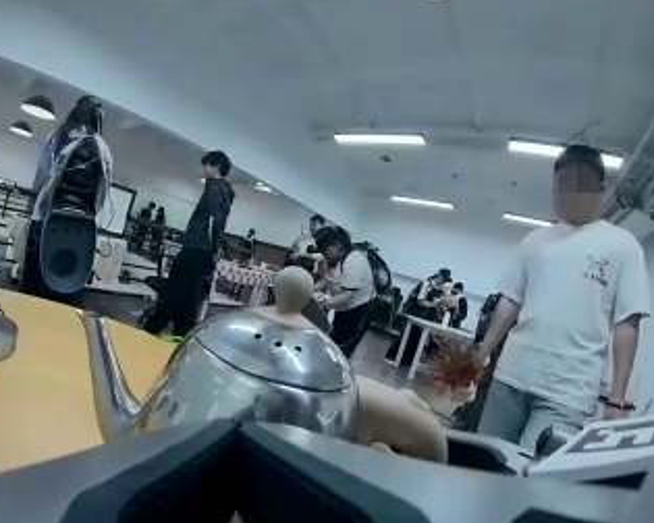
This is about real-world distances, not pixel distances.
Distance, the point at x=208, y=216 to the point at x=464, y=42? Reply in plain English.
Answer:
~11.1 feet
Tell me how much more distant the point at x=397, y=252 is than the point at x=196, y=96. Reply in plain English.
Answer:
8.1 feet farther.
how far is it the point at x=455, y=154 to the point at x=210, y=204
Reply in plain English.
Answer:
Close to 14.9 feet.
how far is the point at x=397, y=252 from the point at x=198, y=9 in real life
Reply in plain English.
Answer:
Approximately 16.6 feet.
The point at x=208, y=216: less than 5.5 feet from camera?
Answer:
No.
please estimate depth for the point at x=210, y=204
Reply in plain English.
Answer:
Roughly 7.5 feet from the viewpoint.
